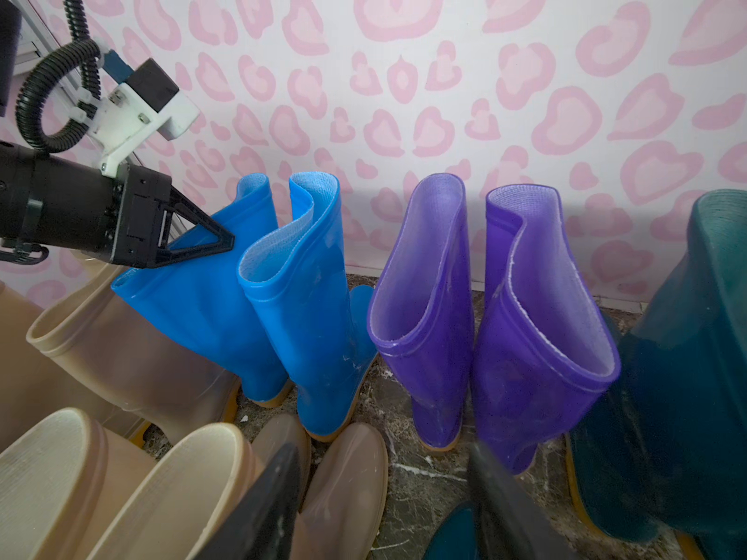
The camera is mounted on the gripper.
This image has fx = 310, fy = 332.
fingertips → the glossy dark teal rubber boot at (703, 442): 17.6 centimetres.
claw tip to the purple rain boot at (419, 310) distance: 10.5 centimetres.
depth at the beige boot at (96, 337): 27.8 centimetres.
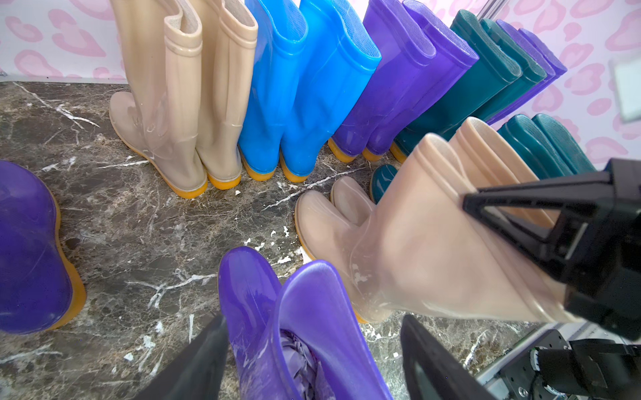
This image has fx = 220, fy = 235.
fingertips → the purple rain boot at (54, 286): 33.6 centimetres.
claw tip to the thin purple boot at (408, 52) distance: 35.8 centimetres.
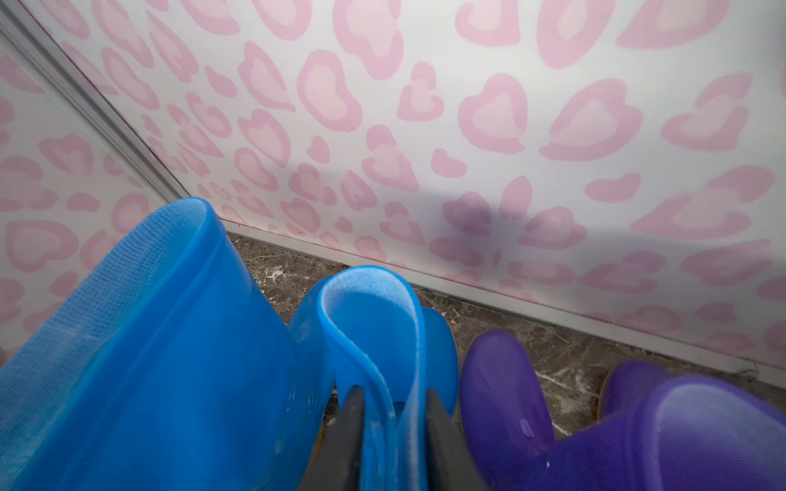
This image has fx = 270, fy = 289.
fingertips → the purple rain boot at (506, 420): 22.4 centimetres.
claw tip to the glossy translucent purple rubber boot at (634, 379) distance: 31.9 centimetres.
